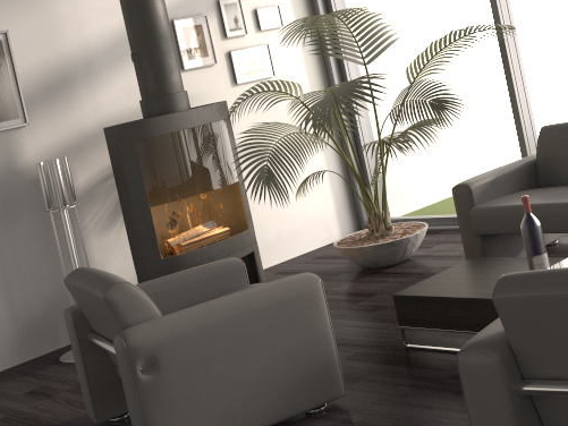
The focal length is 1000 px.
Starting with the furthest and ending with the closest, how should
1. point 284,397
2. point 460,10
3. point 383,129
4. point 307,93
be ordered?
point 460,10, point 383,129, point 307,93, point 284,397

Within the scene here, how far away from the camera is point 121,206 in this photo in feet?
19.5

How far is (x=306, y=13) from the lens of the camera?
7523mm

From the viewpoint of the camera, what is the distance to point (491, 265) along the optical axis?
4730 millimetres

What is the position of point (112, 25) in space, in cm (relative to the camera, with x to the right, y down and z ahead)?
(-111, -121, 646)

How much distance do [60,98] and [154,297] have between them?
2139mm

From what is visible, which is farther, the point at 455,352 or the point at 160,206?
the point at 160,206

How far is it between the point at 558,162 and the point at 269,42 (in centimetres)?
251

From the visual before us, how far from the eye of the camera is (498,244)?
5560 mm

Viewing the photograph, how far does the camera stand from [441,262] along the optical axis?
6168 mm

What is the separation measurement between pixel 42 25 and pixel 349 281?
8.04 ft

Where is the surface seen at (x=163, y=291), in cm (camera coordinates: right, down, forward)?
(-53, 35, 458)

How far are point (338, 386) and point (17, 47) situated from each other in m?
3.17

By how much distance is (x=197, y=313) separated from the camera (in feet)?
12.5

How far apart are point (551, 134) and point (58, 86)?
299cm

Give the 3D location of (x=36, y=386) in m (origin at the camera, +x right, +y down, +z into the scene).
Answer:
(-1.29, 0.90, 5.44)

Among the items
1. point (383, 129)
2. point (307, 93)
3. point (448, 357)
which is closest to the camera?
point (448, 357)

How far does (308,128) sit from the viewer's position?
7.50 meters

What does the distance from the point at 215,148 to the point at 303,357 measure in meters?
2.35

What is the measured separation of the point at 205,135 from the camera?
6019mm

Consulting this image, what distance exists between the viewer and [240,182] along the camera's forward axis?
6.30 meters

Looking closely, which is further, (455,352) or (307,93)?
(307,93)

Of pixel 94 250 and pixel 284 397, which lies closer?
pixel 284 397
